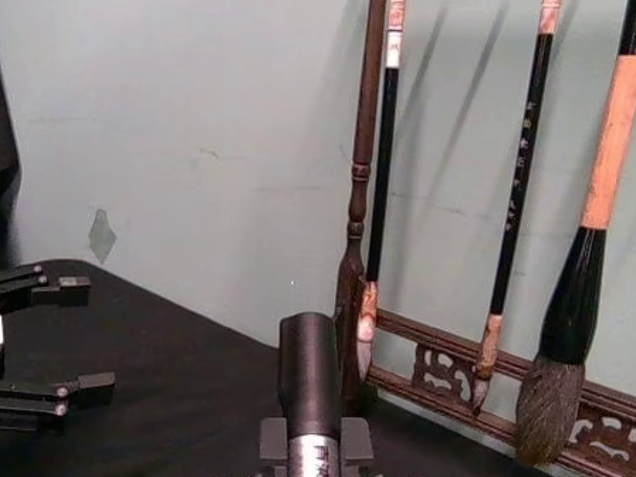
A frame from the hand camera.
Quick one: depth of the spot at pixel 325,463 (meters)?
Approximately 0.144m.
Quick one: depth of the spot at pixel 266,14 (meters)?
Approximately 0.487m.
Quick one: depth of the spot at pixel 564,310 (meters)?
Approximately 0.293m.
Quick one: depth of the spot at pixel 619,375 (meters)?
Approximately 0.359m.
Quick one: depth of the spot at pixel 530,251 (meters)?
Approximately 0.379m.
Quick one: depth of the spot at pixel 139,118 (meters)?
Approximately 0.626m.
